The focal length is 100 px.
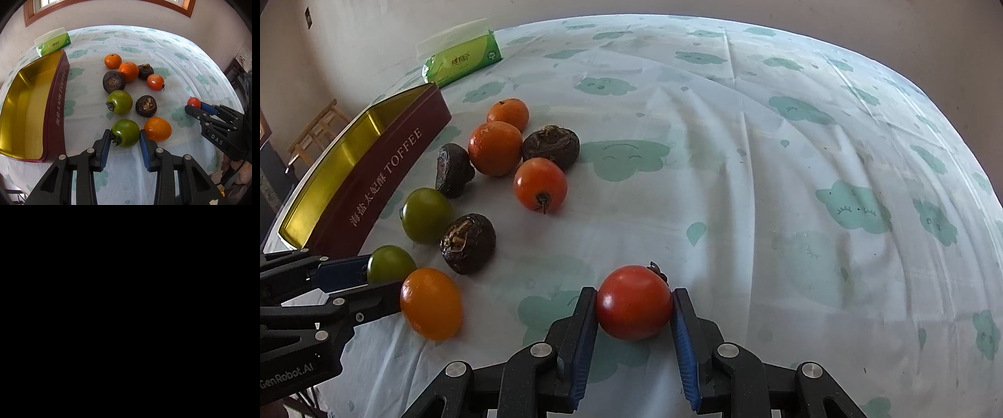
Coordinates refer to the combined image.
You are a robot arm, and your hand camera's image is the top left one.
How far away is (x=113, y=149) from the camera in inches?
4.94

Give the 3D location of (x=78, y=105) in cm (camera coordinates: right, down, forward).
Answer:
(-8.2, -0.2, 15.4)

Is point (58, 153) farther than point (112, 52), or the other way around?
point (112, 52)

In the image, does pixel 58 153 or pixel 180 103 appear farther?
pixel 180 103

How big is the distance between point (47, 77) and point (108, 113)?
0.20 meters

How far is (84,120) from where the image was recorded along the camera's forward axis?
0.14m

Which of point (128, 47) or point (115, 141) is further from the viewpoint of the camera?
point (128, 47)

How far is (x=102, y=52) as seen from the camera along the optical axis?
0.24 meters

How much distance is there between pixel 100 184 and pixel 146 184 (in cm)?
6.3

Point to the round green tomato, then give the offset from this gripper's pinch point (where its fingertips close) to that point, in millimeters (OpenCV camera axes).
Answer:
(126,133), offset (1, -5, -23)

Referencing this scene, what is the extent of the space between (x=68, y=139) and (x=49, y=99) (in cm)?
6.6

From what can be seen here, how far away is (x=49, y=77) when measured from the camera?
18.3 cm

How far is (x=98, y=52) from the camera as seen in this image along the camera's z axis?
0.24 m

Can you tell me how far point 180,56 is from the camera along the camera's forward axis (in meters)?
0.29

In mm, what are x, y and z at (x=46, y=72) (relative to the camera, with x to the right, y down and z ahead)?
(-221, -95, 190)

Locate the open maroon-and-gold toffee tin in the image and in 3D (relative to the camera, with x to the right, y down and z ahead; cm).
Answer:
(59, 101), at (-10.8, -1.0, 13.5)

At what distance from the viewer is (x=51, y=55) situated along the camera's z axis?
16.4 cm

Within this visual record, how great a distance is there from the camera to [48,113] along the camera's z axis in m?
0.09

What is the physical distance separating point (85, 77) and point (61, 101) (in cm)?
7.6
